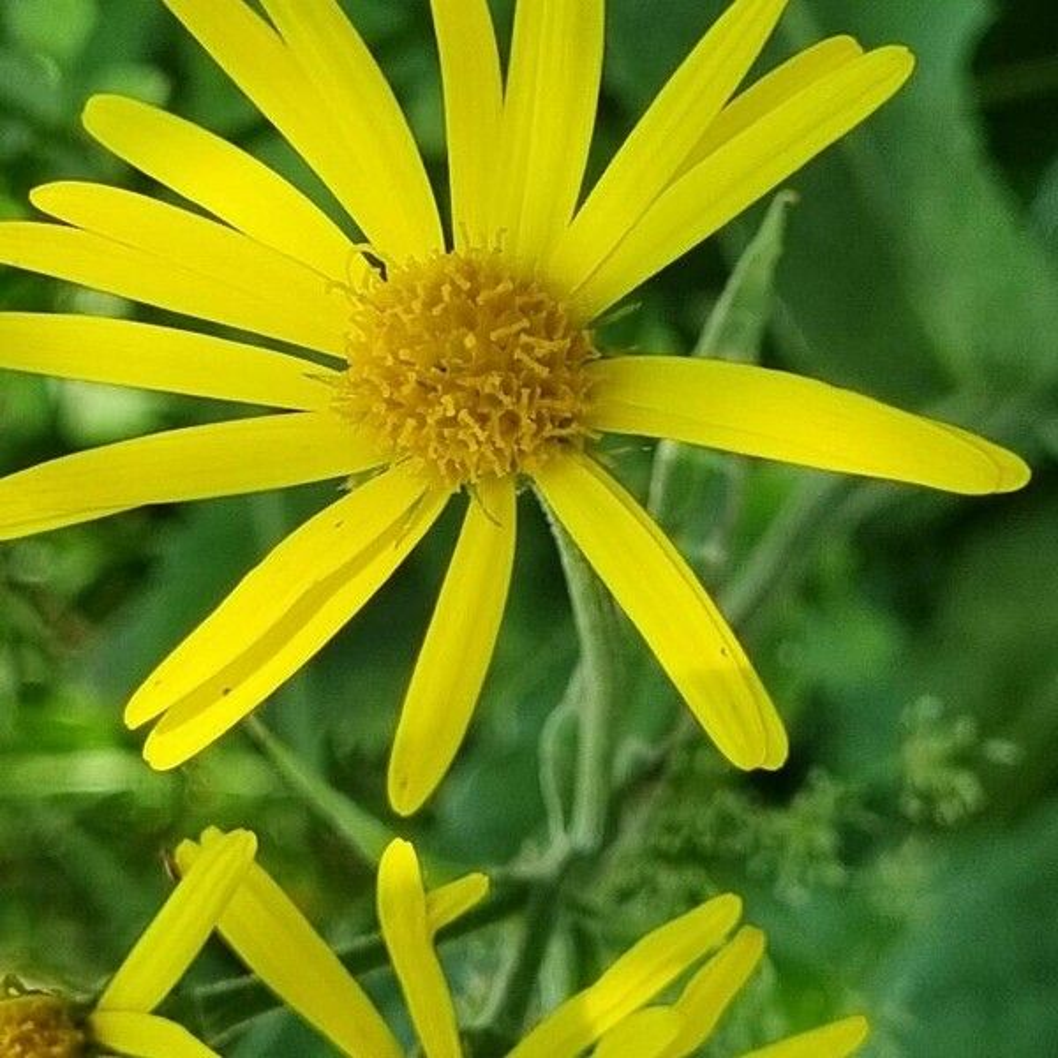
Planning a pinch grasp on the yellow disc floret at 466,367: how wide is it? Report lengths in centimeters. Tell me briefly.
I'd estimate 1.1 cm.

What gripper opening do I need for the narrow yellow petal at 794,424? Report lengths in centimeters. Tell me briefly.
Roughly 0.3 cm.

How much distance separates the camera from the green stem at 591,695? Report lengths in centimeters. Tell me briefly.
About 13.6 cm from the camera.

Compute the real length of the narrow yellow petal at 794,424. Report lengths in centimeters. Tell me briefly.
Around 1.8 cm long.

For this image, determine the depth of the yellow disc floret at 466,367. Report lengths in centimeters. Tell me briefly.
13.3 cm.

